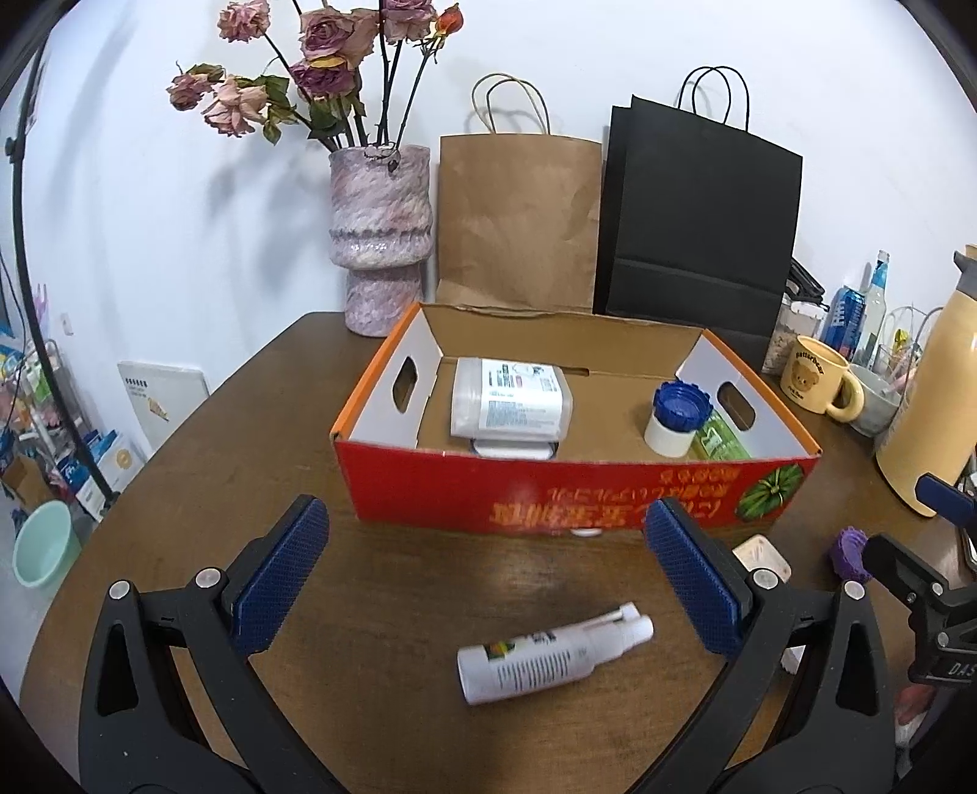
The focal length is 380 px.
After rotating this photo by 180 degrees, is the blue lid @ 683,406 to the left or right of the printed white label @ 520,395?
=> Left
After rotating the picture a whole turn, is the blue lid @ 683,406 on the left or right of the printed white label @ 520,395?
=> Right
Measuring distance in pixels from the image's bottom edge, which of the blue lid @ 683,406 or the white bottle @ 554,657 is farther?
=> The blue lid
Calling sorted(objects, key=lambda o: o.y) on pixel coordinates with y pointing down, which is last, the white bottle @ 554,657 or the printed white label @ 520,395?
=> The white bottle
